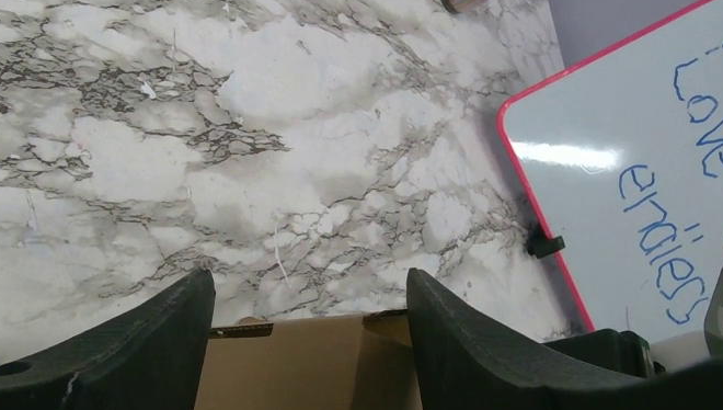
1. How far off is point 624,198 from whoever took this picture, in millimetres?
495
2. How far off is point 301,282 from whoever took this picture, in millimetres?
286
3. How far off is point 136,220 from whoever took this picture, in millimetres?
223
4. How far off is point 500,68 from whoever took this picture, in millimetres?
571
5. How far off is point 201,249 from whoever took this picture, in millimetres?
244
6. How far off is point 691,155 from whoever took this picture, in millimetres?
490
